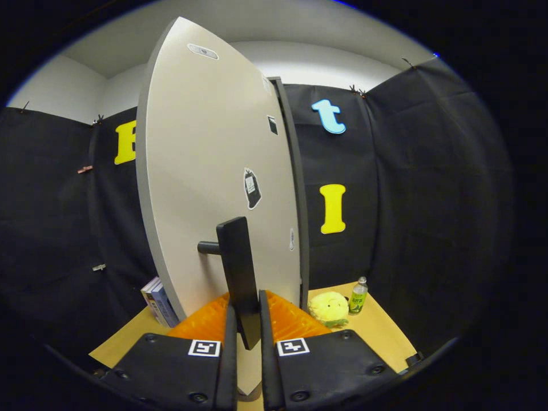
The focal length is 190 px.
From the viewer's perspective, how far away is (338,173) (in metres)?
0.954

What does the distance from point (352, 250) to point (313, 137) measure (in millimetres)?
756

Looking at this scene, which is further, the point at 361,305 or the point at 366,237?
the point at 366,237

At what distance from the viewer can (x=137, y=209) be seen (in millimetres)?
774

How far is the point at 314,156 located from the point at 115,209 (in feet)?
3.678

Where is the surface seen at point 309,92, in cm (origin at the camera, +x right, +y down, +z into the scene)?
(23.3, -74.4, 88.5)

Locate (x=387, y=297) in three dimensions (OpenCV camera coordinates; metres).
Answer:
(0.802, 0.685, 0.942)

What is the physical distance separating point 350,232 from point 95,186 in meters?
1.514

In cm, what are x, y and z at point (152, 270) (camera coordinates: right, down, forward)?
(-63.0, 39.5, 77.4)

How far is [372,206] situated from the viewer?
3.271 feet

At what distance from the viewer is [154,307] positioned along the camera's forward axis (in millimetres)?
503

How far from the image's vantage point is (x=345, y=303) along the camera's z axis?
546mm

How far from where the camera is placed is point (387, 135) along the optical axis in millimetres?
906

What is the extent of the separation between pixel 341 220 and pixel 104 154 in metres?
1.439

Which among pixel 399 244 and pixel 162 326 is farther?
pixel 399 244

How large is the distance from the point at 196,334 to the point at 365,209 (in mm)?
1087

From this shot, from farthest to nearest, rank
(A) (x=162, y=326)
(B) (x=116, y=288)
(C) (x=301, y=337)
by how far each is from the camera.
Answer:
(B) (x=116, y=288)
(A) (x=162, y=326)
(C) (x=301, y=337)

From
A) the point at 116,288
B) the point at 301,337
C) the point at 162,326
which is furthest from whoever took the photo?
the point at 116,288

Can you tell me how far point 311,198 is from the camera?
0.937 m

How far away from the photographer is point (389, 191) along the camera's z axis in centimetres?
97.6

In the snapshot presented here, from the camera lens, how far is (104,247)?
2.329ft

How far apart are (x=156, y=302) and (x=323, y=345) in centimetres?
71.8

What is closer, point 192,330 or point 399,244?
point 192,330
